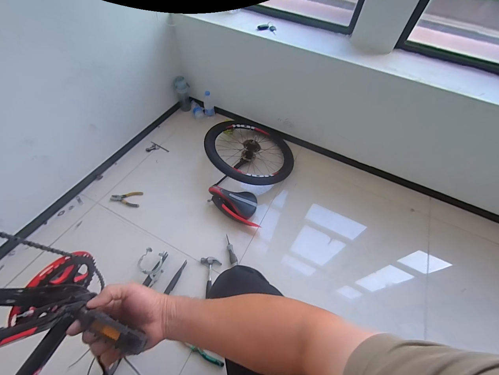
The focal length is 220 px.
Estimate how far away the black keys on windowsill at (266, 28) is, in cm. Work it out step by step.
Opposite edges: (256, 26), (276, 29)
Real span across the view ~ 10.0 cm
Span in the image = sqrt((276 - 256)**2 + (29 - 26)**2) = 20 px
Distance = focal length * real span / span in the image = 220 * 10.0 / 20 = 110.0 cm
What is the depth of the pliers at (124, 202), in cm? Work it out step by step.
Opposite edges: (111, 195), (142, 195)
Real span across the view ~ 15.9 cm
Span in the image = 142 - 111 = 31 px
Distance = focal length * real span / span in the image = 220 * 15.9 / 31 = 112.8 cm
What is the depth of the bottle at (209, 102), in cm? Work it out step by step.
Opposite edges: (206, 90), (210, 116)
Real span across the view ~ 17.1 cm
Span in the image = sqrt((210 - 206)**2 + (116 - 90)**2) = 26 px
Distance = focal length * real span / span in the image = 220 * 17.1 / 26 = 144.7 cm
